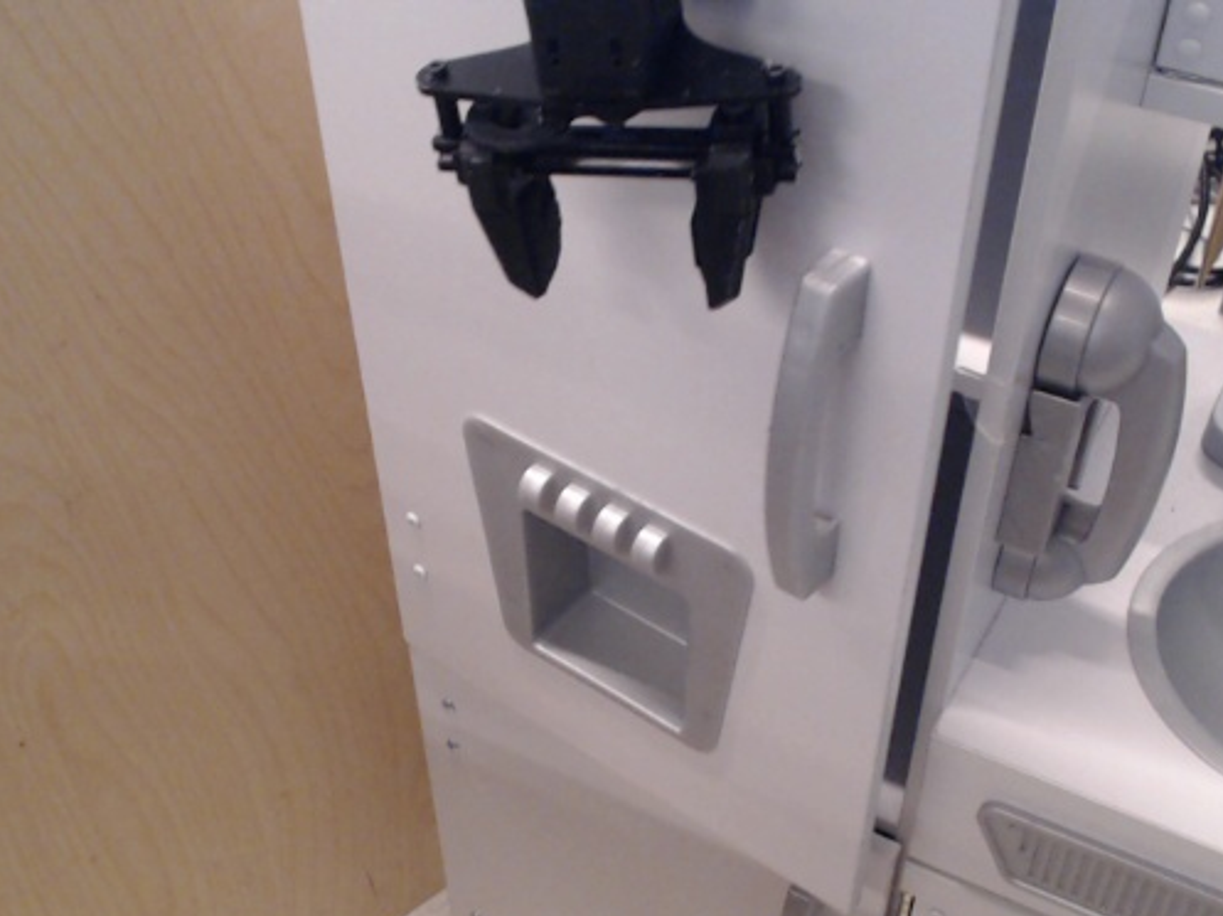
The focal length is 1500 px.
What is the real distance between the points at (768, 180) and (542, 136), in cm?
6.4
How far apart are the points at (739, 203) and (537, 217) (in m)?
0.068
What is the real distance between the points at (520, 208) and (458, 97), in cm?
3.5
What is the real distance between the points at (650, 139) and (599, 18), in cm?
4.4
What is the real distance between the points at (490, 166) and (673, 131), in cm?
5.0
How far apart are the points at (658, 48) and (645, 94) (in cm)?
1.6
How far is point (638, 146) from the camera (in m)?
0.401
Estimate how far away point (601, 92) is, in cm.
38.1
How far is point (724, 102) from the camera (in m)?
0.378
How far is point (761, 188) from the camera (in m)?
0.418
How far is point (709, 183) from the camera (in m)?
0.391
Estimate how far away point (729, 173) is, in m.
0.387
